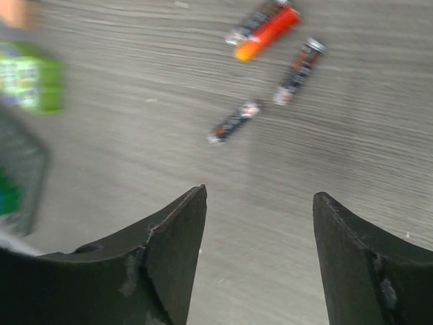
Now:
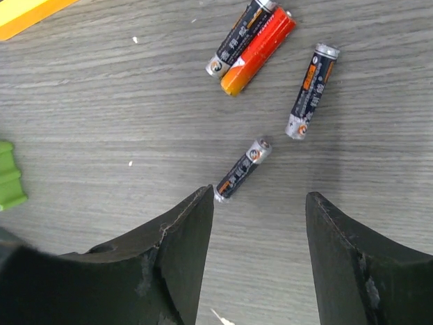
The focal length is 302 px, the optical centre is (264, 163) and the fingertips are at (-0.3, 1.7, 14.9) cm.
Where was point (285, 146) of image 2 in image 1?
[271, 110]
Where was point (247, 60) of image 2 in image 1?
[257, 39]
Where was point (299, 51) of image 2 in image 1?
[296, 40]
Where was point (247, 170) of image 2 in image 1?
[237, 120]
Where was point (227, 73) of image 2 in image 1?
[242, 45]
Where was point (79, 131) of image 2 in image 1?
[117, 65]
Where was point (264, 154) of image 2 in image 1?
[253, 110]
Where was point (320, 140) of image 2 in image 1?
[298, 112]
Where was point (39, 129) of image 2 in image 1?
[86, 57]
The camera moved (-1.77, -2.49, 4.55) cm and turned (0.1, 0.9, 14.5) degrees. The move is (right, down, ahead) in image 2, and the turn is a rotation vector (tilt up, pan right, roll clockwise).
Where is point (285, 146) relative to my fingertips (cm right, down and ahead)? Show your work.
Same point in image 1: (271, 110)
Lens distortion: small
With the camera's turn undone = (271, 110) rotated by (-0.1, -0.9, -14.5) degrees = (253, 111)
Disparity in y = 111 - 146 = -35 px
Pixels from centre = 111 - 163 = -52 px
Depth = (focal length * move down - pixels from centre * move ahead) / disparity = (302 * (-2.49) - (-52) * 4.55) / (-35) = (-751.98 - (-236.6)) / (-35) = -515.38 / (-35) = 14.7 cm
Right of the camera = (x - centre x) * depth / focal length = (285 - 264) * 14.7 / 302 = 1.0 cm
Down from the camera = (y - centre y) * depth / focal length = (146 - 163) * 14.7 / 302 = -0.8 cm
Offset = (right, down, depth) - fingertips = (1.0, -0.8, 14.7) - (-0.3, 1.7, 14.9) = (1.3, -2.5, -0.2) cm
Between the fingers? no
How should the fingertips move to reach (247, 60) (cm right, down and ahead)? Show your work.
Same point in image 1: (257, 39)
Lens distortion: small
With the camera's turn undone = (257, 39) rotated by (-0.1, -0.9, -14.5) degrees = (222, 46)
Disparity in x = 222 - 247 = -25 px
Pixels from centre = 222 - 264 = -42 px
Depth = (focal length * move right - pixels from centre * move ahead) / disparity = (302 * (-1.77) - (-42) * 4.55) / (-25) = (-534.54 - (-191.1)) / (-25) = -343.44 / (-25) = 13.7 cm
Right of the camera = (x - centre x) * depth / focal length = (247 - 264) * 13.7 / 302 = -0.8 cm
Down from the camera = (y - centre y) * depth / focal length = (60 - 163) * 13.7 / 302 = -4.7 cm
Offset = (right, down, depth) - fingertips = (-0.8, -4.7, 13.7) - (-0.3, 1.7, 14.9) = (-0.5, -6.4, -1.2) cm
Between the fingers? no
